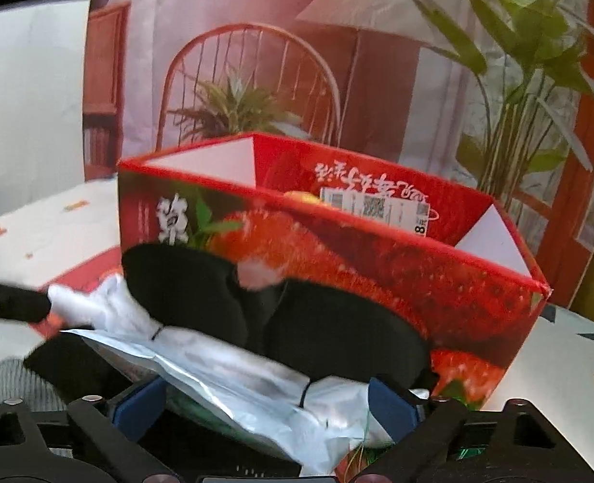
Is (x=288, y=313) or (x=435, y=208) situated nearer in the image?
(x=288, y=313)

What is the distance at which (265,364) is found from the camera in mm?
231

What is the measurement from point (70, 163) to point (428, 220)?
1167 millimetres

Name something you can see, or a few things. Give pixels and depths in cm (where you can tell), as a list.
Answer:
- box [381, 255]: 19.7 cm
- eye mask [285, 313]: 21.8 cm
- silvery plastic packet [247, 395]

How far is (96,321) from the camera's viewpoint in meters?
0.24

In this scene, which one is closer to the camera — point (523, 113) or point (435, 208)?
point (435, 208)

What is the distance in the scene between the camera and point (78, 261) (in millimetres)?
349

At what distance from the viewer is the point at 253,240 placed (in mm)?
225

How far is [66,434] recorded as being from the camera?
6.6 centimetres

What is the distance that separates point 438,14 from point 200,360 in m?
0.62

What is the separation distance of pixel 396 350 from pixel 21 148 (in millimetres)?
1279

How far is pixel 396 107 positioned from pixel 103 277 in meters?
0.52

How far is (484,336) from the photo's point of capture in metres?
0.19

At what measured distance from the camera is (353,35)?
56.2cm

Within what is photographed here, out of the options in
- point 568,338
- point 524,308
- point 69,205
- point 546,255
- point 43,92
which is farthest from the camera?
point 43,92

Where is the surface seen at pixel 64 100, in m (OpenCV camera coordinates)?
(-0.757, -0.508, 0.961)

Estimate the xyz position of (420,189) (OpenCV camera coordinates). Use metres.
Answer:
(0.140, -0.061, 0.393)

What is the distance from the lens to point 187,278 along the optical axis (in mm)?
233
